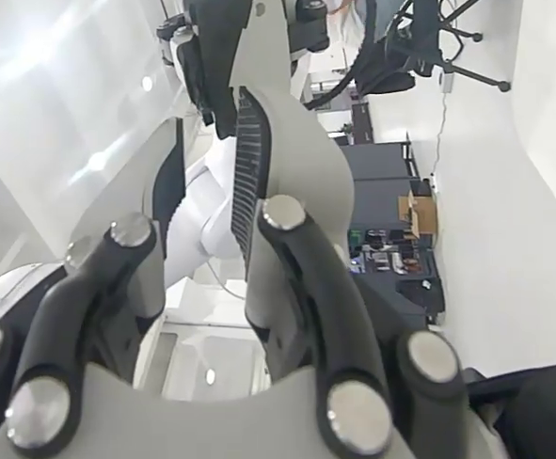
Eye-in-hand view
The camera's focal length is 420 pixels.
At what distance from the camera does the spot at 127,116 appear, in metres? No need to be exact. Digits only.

5.75

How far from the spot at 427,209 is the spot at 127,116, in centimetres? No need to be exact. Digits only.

409

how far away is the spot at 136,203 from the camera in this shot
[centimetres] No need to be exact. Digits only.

10

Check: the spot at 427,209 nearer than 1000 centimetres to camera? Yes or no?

yes

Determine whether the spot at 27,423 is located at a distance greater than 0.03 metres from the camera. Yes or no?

yes

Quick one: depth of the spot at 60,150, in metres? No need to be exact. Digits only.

4.86

